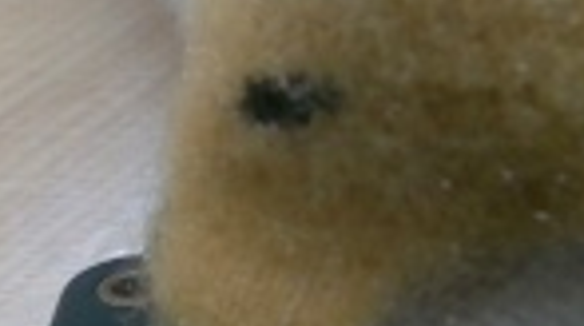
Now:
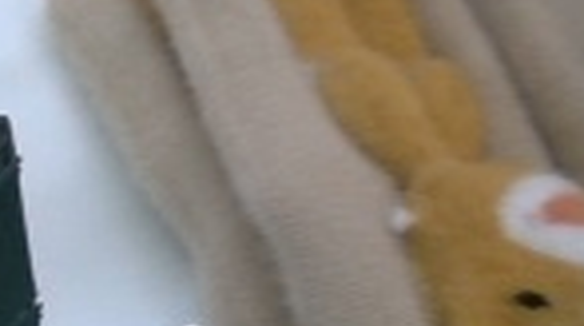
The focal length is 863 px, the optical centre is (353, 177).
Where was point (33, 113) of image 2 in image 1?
out of view
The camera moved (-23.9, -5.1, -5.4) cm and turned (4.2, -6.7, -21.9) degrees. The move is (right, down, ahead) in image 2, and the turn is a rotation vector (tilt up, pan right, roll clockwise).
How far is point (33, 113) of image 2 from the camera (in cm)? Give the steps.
In image 1: out of view, so can't triangulate
Estimated depth ≈ 20.4 cm
